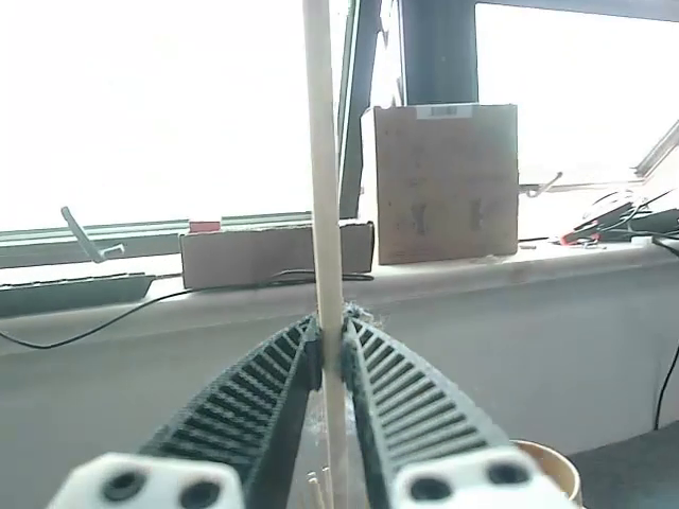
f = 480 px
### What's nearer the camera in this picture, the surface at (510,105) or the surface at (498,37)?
the surface at (510,105)

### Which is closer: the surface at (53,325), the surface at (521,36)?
the surface at (53,325)

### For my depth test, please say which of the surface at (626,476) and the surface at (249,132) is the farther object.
the surface at (249,132)

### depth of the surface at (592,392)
~62.5 cm

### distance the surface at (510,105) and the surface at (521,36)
~44.4 cm

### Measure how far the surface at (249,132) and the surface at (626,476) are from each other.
~69.5 cm

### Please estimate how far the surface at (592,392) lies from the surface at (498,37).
~64.1 cm

